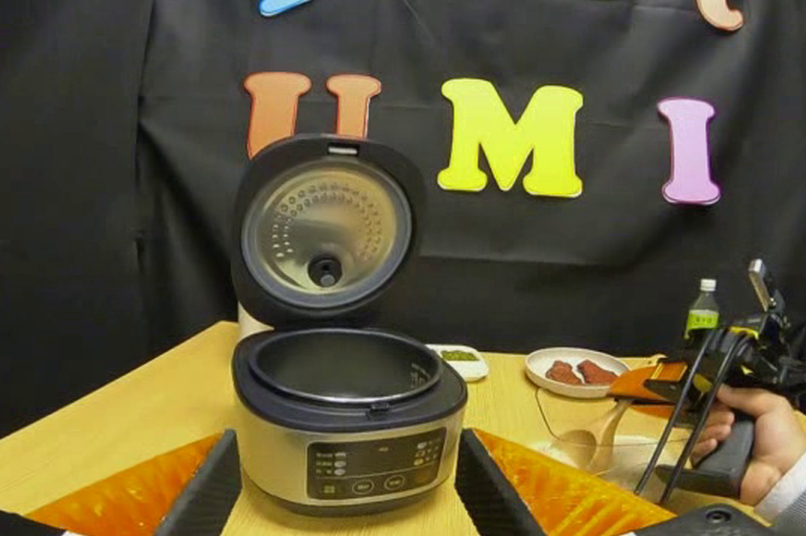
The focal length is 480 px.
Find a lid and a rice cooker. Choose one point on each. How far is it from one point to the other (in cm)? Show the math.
Lid: pixel (327, 192), depth ≈ 49.9 cm
Rice cooker: pixel (313, 464), depth ≈ 35.2 cm
Difference in the image plane ≈ 26.7 cm
Depth difference = 49.9 - 35.2 = 14.7 cm
Total distance = sqrt(difference in the image plane^2 + depth difference^2) = sqrt(26.7^2 + 14.7^2) = 30.5 cm
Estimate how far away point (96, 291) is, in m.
0.956
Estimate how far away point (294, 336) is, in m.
0.509
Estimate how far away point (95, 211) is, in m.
0.945
